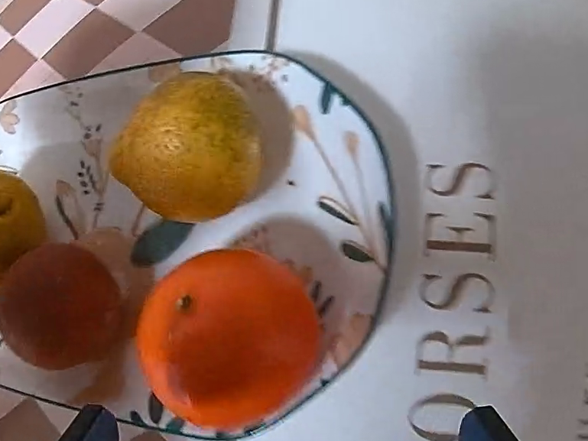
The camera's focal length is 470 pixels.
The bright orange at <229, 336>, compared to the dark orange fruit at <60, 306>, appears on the right side in the image.
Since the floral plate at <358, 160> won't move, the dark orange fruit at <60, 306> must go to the right in the image to meet it.
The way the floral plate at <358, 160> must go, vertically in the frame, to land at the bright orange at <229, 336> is down.
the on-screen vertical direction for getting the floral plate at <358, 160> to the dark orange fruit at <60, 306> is down
